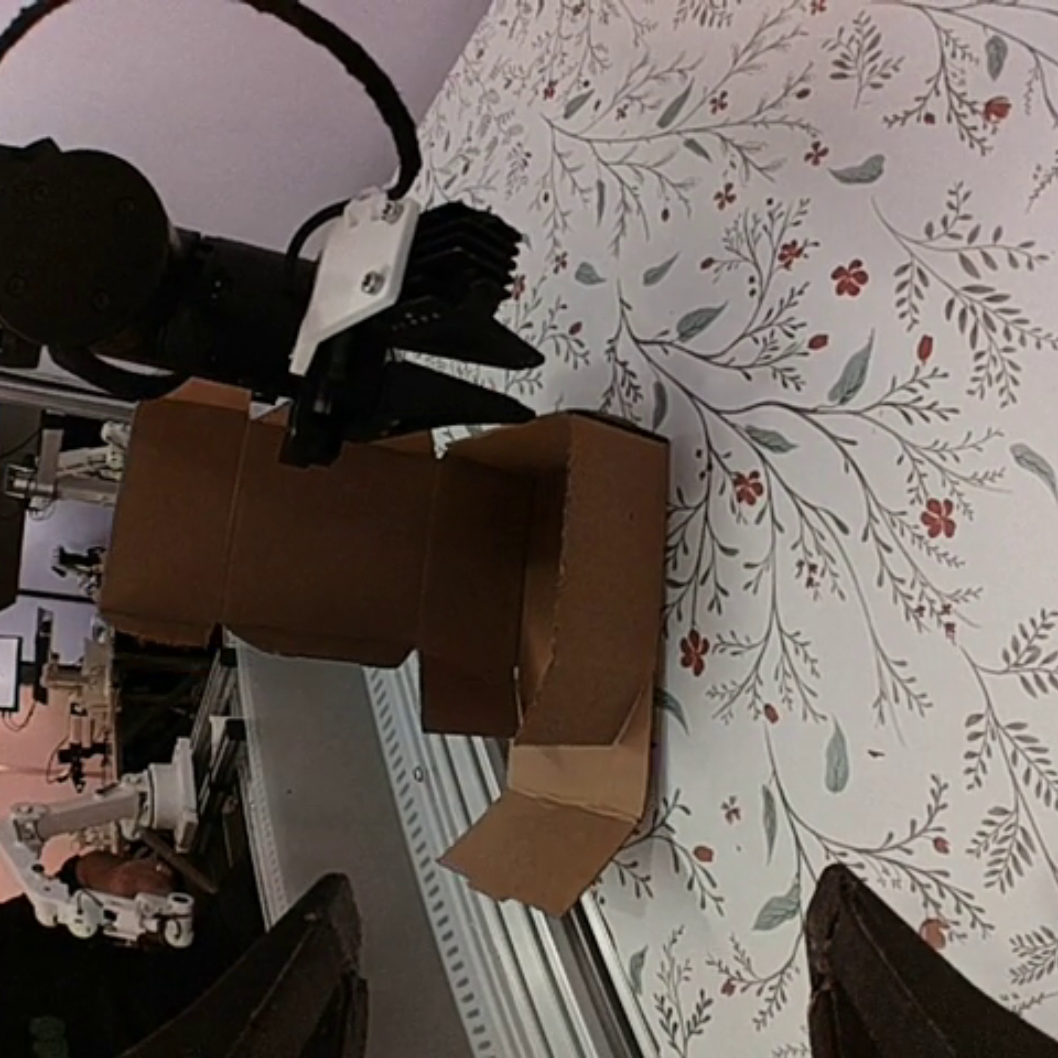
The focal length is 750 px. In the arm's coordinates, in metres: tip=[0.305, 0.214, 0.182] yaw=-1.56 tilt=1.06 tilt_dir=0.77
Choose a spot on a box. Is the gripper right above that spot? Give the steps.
Box: at (505, 560)
Where the gripper would land: (1016, 770)
Error right in the image: about -0.244 m
Error up in the image: about 0.111 m
Image right, in the arm's axes = (cos(yaw), sin(yaw)) = (cos(-1.56), sin(-1.56)) = (0.011, -1.000)
Image up, in the arm's axes = (-sin(yaw), cos(yaw)) = (1.000, 0.011)
Move = error right * image right + error up * image up = -0.244 * (0.011, -1.000) + 0.111 * (1.000, 0.011) = (0.108, 0.245) m
New position = tip + move = (0.305, 0.214) + (0.108, 0.245) = (0.413, 0.459) m
Length of the move = sqrt(0.108^2 + 0.245^2) = 0.268 m
Lined up (within 0.02 m)? 0.268 >= 0.02, so no
